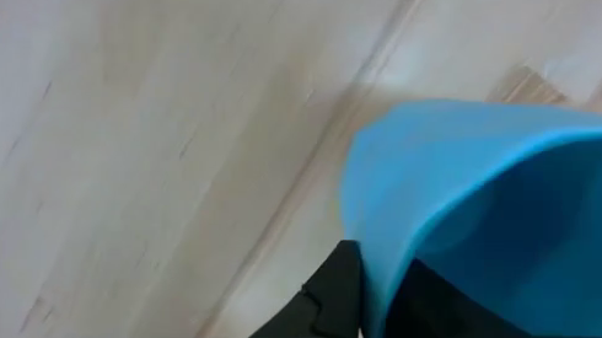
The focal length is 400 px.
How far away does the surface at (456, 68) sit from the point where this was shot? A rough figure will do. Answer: Its depth is about 17 centimeters.
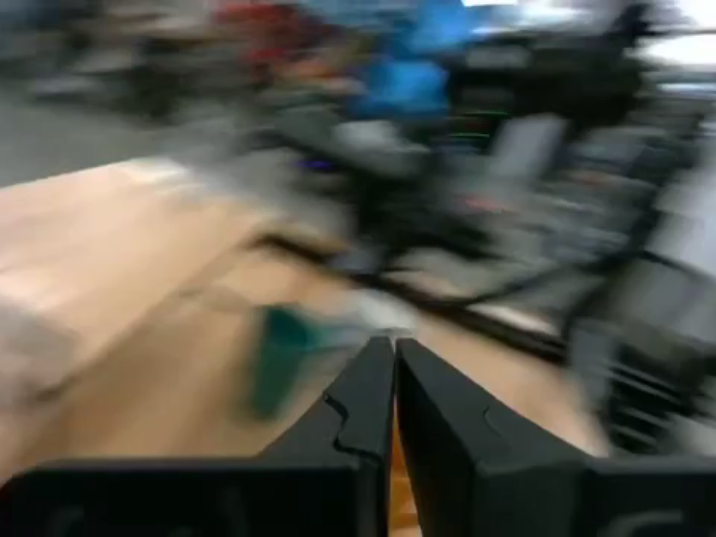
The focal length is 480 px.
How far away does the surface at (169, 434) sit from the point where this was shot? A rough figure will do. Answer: Its depth is about 38 centimeters.
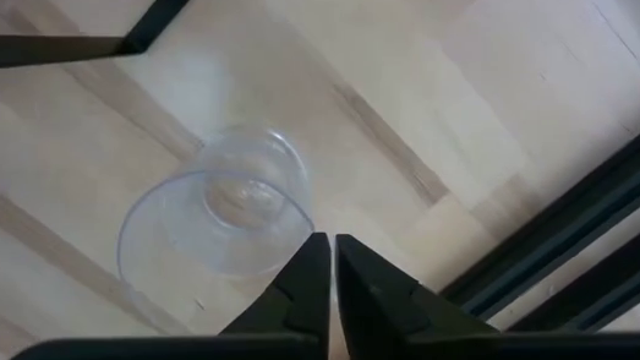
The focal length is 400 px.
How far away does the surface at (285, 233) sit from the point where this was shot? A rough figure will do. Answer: Its depth is about 23 centimeters.
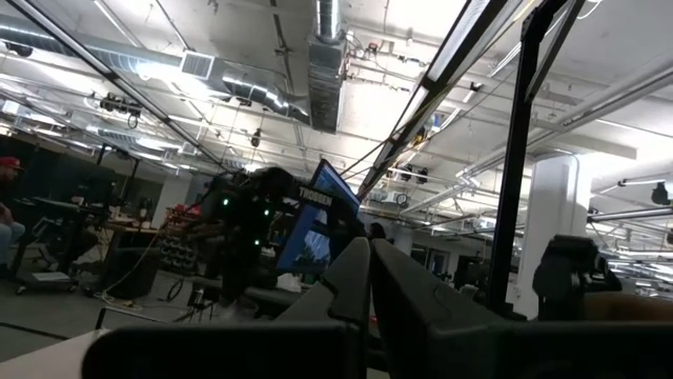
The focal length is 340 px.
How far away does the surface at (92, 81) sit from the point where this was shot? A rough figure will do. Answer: Its depth is about 452 centimeters.
